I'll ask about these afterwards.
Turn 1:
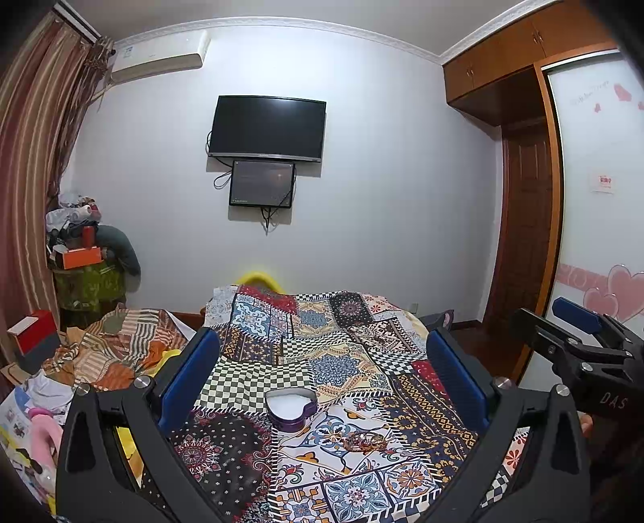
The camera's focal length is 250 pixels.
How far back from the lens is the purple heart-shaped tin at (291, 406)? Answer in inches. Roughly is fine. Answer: The depth is 16 in.
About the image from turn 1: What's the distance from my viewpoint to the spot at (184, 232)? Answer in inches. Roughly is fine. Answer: Close to 58 in.
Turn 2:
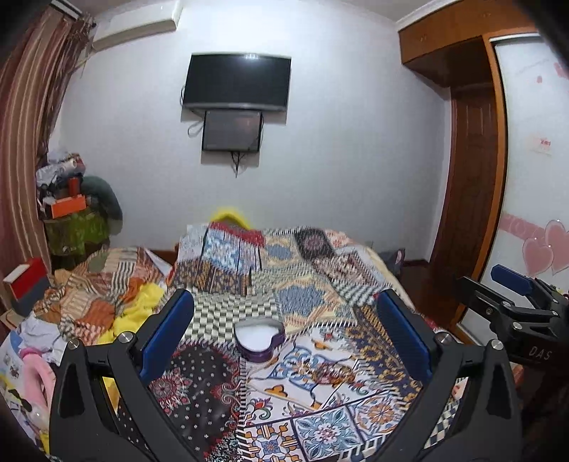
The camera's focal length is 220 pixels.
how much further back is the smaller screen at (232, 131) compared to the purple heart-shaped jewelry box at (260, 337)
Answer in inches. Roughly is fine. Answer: 38 in behind.
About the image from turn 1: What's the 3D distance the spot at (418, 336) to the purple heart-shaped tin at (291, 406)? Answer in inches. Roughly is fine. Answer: About 22 in.
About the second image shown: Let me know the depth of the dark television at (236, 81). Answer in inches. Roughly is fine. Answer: Maybe 48 in.
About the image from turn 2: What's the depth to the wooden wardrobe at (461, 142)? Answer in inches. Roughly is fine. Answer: About 59 in from the camera.
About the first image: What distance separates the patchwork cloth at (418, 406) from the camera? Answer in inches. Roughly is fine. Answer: Looks like 16 in.
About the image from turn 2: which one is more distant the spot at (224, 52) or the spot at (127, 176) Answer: The spot at (127, 176) sits farther back.
